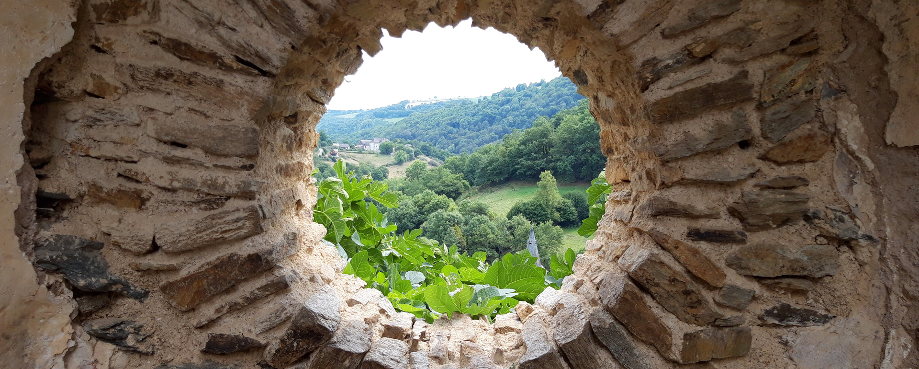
Longest side of the stone block at pixel [83, 265] — how long in m? About 0.235 metres.
How much does the limestone block at pixel [784, 259] measure along its longest side in m? About 0.215 metres.
how far apart the stone block at pixel [83, 265] and the limestone block at pixel [784, 259]
(Unit: m) About 1.332 metres.
